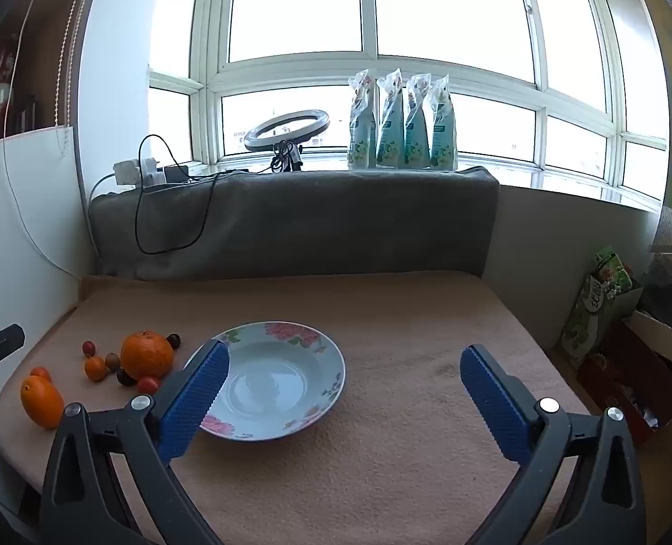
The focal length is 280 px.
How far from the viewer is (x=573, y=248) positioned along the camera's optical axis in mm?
457

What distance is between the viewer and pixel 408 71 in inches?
35.38

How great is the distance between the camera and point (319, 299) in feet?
1.47

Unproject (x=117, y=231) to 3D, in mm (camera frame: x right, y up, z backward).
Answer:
(-458, 82, -451)

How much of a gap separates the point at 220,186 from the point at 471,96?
108.7cm

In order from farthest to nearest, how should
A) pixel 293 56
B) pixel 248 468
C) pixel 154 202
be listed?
pixel 293 56 > pixel 154 202 > pixel 248 468

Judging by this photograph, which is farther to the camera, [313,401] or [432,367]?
[432,367]

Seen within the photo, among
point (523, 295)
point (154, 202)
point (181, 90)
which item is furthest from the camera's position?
point (181, 90)

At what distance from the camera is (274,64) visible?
0.89 m

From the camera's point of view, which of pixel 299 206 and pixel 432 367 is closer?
pixel 432 367

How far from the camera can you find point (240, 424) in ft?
0.78

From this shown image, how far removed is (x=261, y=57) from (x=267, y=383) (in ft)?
3.88

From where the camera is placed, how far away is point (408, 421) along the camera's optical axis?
0.812 feet

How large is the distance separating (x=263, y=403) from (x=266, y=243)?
0.849 ft

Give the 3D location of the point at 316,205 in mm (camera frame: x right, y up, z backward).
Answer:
(-30, 105, -426)

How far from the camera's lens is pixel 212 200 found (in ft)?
1.39

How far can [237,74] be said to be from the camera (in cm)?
89.9

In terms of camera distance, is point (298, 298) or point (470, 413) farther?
point (298, 298)

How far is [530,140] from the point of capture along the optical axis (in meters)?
0.97

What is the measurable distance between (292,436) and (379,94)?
61.0cm

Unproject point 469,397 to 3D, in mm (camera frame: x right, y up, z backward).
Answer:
(146, -139, -262)

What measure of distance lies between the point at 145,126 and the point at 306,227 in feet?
2.13

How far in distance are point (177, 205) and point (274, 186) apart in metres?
0.18
